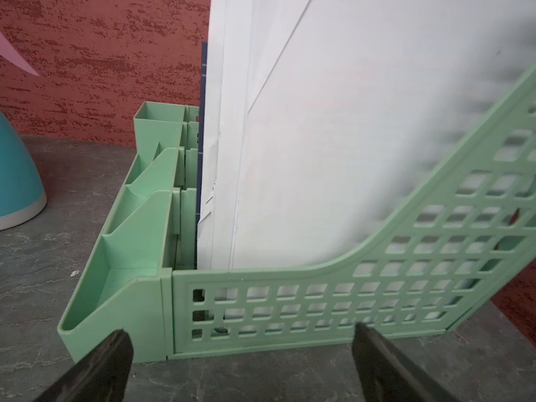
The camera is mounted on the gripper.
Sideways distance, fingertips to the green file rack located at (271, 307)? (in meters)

About 0.022 m to the right.

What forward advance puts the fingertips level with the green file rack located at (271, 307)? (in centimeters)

About 5.8 cm.

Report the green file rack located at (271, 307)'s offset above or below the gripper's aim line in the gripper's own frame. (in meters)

The gripper should go 0.046 m down.

